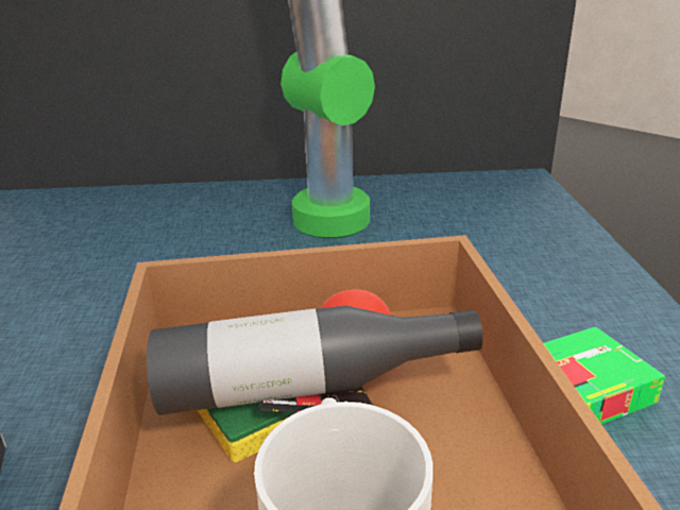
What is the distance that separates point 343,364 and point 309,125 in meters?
0.368

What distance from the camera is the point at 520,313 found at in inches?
18.17

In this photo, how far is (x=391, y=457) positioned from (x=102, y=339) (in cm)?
34.5

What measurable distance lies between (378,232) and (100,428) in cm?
45.6

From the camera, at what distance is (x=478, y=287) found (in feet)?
1.729

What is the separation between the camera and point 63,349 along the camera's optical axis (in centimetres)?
56.2

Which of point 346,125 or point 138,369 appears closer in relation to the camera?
point 138,369

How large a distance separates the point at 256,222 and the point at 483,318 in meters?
0.367

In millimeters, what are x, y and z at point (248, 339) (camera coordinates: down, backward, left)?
(57, -415, 62)

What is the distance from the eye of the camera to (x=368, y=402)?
1.500ft

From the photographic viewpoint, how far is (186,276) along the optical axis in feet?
1.802

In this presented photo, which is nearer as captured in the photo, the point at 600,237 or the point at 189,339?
the point at 189,339

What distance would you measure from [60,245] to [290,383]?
1.507ft

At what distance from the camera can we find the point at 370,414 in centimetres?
33.0

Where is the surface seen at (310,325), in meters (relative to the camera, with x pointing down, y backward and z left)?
(0.048, -0.422, 0.020)

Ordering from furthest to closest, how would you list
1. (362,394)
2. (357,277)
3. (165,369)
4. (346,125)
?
(346,125) → (357,277) → (362,394) → (165,369)

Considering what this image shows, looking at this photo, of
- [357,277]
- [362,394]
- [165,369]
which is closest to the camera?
[165,369]

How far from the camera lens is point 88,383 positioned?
1.701 feet

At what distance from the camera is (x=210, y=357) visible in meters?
0.409

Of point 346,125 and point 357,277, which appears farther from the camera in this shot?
point 346,125

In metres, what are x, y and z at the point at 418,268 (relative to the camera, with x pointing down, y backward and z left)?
(0.012, -0.578, -0.073)

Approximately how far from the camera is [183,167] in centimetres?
90.9

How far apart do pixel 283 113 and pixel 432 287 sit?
1.338 feet
